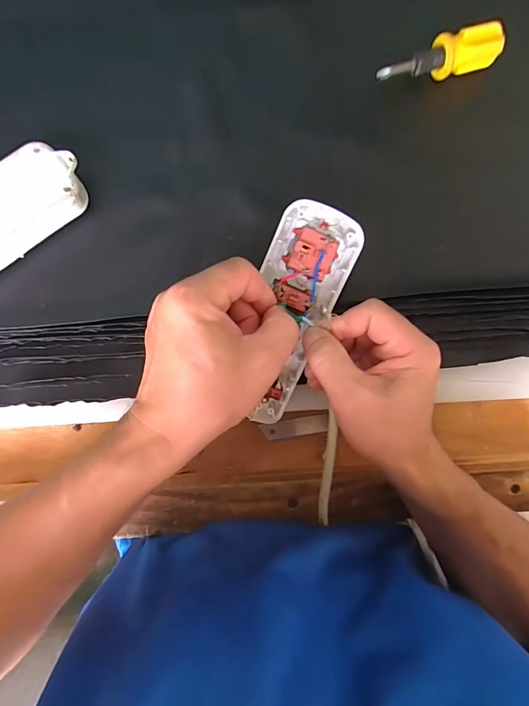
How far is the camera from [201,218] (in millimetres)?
282

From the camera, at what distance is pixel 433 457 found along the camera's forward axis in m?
0.238

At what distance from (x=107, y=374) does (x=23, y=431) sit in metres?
0.119

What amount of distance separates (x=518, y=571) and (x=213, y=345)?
0.249 meters

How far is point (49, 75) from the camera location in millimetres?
301

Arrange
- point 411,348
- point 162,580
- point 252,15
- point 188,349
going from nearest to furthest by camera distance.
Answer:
point 188,349
point 411,348
point 162,580
point 252,15

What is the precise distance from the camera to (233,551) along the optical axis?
260 mm

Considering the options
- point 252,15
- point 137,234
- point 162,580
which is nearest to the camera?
point 162,580

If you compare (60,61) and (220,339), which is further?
(60,61)

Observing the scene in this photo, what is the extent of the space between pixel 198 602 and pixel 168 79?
14.49 inches

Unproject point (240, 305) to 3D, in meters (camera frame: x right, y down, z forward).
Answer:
(-0.015, -0.030, 0.240)

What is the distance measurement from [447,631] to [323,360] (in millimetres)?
152

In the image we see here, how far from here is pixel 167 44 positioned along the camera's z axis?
0.298 m

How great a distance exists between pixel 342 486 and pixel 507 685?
156 mm

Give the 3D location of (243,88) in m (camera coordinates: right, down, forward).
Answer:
(-0.017, -0.206, 0.294)

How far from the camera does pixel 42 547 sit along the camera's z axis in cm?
19.1

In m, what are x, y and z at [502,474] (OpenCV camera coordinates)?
(0.200, 0.102, 0.317)

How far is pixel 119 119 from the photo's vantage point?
0.292 meters

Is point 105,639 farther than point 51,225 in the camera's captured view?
No

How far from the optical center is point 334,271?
0.275m

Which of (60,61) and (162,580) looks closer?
(162,580)

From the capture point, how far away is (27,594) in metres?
0.199

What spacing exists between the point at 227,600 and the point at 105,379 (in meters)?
0.176
